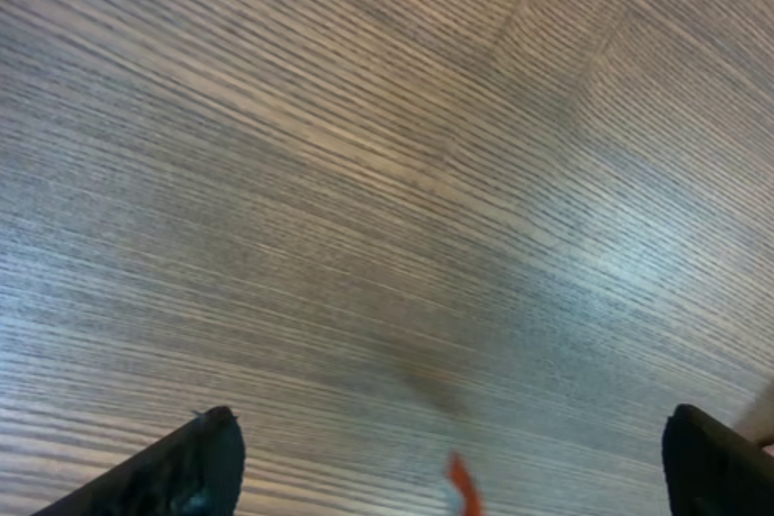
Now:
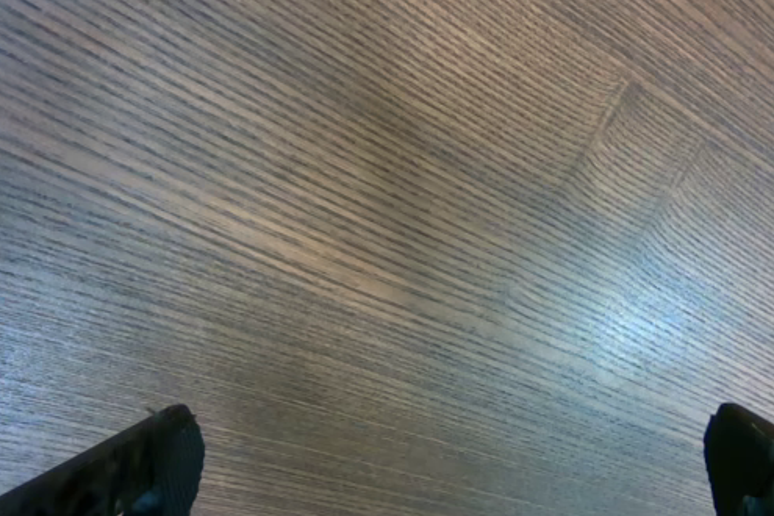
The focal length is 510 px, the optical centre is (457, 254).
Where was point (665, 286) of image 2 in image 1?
[594, 151]
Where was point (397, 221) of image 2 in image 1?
[340, 77]
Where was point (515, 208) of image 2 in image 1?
[448, 69]
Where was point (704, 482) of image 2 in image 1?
[639, 342]
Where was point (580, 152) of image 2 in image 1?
[508, 16]
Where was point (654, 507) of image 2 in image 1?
[591, 361]
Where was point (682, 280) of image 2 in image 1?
[610, 146]
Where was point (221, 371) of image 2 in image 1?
[189, 213]
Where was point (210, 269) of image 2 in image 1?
[172, 117]
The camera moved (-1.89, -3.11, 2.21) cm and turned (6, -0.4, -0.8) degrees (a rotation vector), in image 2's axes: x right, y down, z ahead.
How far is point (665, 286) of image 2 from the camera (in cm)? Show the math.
In image 1: (594, 151)
Lens distortion: small
Without the rotation = (594, 151) rotated by (-6, 0.4, 0.8) degrees = (597, 207)
Disparity in y = 207 - 286 = -79 px
Pixels from centre = 207 - 254 = -47 px
Depth = (focal length * move down - pixels from centre * move ahead) / disparity = (510 * (-3.11) - (-47) * 2.21) / (-79) = (-1586.1 - (-103.87)) / (-79) = -1482.23 / (-79) = 18.8 cm
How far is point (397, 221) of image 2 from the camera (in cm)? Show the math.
In image 1: (340, 77)
Lens distortion: small
Without the rotation = (340, 77) rotated by (-6, 0.4, 0.8) degrees = (349, 134)
Disparity in y = 134 - 221 = -87 px
Pixels from centre = 134 - 254 = -120 px
Depth = (focal length * move down - pixels from centre * move ahead) / disparity = (510 * (-3.11) - (-120) * 2.21) / (-87) = (-1586.1 - (-265.2)) / (-87) = -1320.9 / (-87) = 15.2 cm
